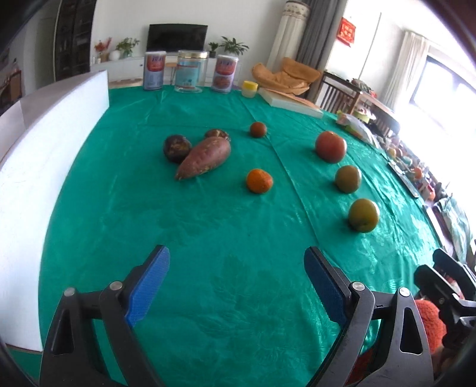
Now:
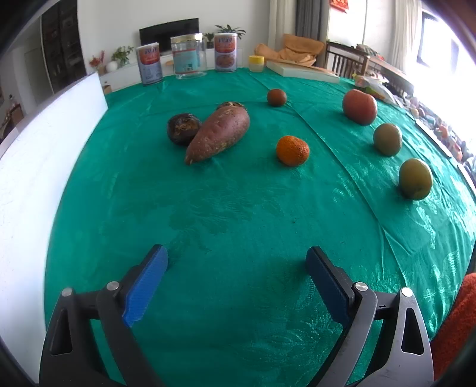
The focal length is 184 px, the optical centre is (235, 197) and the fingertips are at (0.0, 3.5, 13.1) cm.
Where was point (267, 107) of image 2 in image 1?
[248, 137]
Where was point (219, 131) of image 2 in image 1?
[205, 158]
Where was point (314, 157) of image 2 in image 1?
[276, 187]
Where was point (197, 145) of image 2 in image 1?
[186, 166]
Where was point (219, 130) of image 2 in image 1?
[205, 157]
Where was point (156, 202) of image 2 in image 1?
[149, 205]
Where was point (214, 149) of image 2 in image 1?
[199, 171]
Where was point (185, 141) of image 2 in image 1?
[177, 159]
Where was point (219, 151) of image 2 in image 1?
[202, 172]
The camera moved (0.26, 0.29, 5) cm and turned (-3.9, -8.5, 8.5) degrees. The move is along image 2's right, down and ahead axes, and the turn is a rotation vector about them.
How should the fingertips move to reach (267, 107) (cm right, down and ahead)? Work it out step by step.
Same point in image 1: (248, 137)
Lens distortion: too large to triangulate
Depth by eye: about 25.6 cm
Right of the camera: about 4.9 cm
Down from the camera: about -13.8 cm
Offset = (right, down, depth) - fingertips = (4.9, -13.8, 25.6) - (0.0, 3.5, 13.1) = (4.9, -17.3, 12.5) cm
Is that point where the fingertips would close? no
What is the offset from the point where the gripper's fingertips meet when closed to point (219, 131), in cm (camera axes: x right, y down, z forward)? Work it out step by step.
Same point in image 1: (205, 158)
Lens distortion: too large to triangulate
Depth by eye: about 15.6 cm
Right of the camera: about -1.4 cm
Down from the camera: about -5.9 cm
Offset = (right, down, depth) - fingertips = (-1.4, -5.9, 15.6) - (0.0, 3.5, 13.1) = (-1.4, -9.4, 2.5) cm
Is that point where the fingertips would close? no
